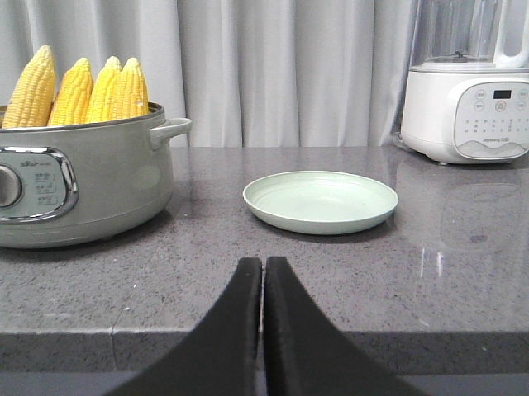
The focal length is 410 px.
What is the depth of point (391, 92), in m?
0.889
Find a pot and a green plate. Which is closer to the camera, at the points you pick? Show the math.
Pot: pixel (79, 183), depth ≈ 40.5 cm
Green plate: pixel (320, 202), depth ≈ 55.9 cm
Depths: 40.5 < 55.9
Closer: pot
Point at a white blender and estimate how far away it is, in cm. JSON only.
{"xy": [465, 115], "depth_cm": 69.0}
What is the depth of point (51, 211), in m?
0.398
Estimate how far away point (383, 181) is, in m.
0.673
